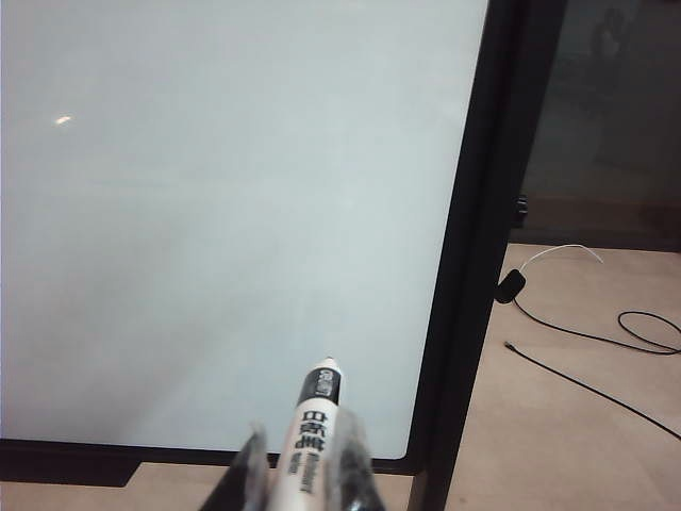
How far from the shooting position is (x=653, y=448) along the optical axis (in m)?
1.283

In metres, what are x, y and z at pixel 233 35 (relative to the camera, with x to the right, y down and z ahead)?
(-0.061, -0.119, 0.264)

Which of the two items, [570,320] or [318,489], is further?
[570,320]

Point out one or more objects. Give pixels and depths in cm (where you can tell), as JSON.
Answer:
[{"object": "whiteboard", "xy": [213, 213], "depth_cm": 30.6}, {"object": "pen", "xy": [318, 409]}]

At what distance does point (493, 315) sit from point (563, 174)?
92.0 centimetres

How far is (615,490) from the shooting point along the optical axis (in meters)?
1.152

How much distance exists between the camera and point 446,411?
0.356m

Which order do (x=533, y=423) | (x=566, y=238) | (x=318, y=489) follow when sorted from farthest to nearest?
(x=566, y=238) > (x=533, y=423) > (x=318, y=489)

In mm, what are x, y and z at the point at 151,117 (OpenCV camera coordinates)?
(-113, -79, 283)

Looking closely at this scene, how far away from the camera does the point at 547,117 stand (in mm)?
2242

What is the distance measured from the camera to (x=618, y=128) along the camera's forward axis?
7.341ft

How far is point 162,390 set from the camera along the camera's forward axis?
364mm

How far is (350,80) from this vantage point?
272 mm

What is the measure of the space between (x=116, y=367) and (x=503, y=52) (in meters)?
0.330

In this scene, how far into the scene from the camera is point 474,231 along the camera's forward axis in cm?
29.7

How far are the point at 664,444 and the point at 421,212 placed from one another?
4.552 ft

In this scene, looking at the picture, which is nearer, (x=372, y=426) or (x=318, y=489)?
(x=318, y=489)

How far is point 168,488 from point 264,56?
1.784 ft
